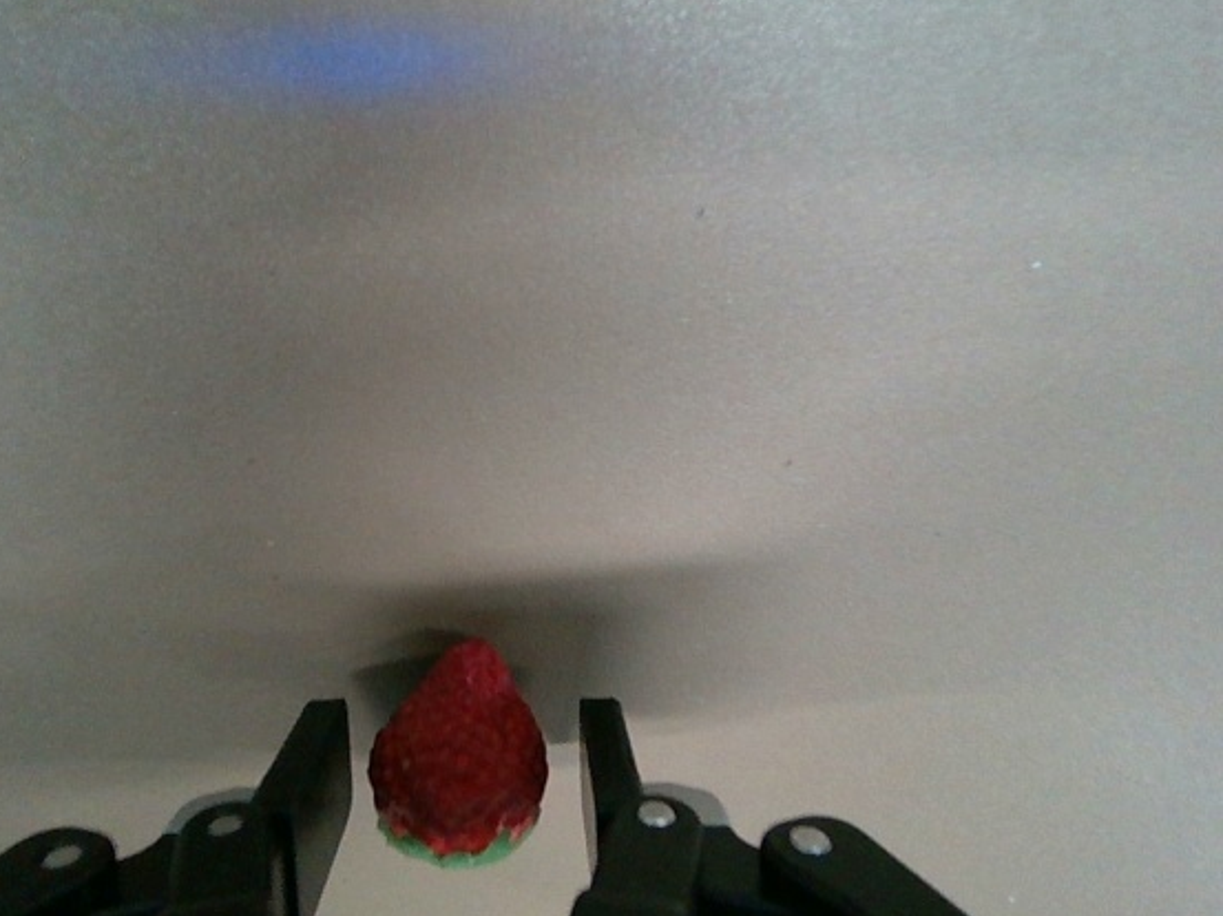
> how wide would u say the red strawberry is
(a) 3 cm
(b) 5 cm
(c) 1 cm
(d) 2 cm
a
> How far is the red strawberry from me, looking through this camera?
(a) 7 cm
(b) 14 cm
b
